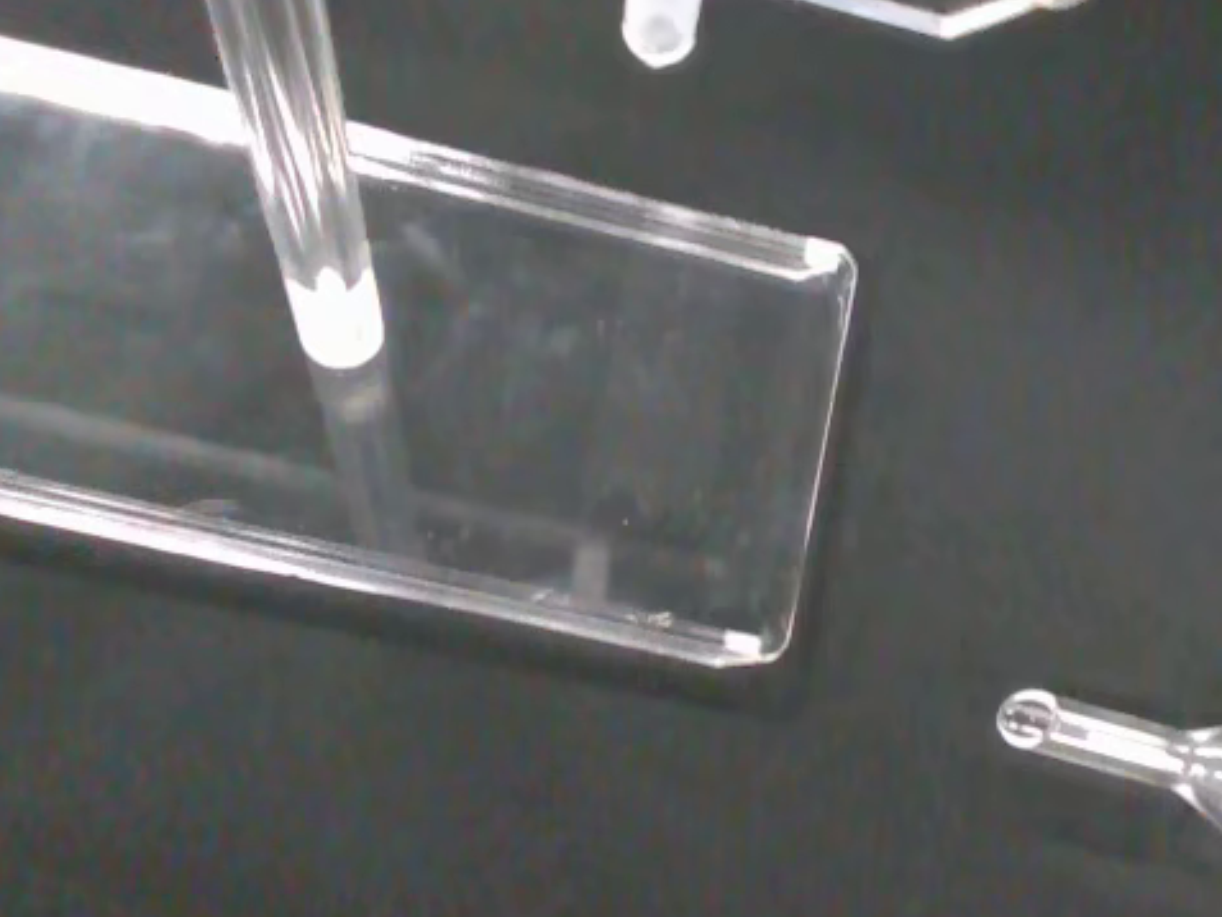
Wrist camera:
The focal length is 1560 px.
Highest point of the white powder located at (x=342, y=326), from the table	37 millimetres.
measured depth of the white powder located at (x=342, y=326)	301 millimetres.
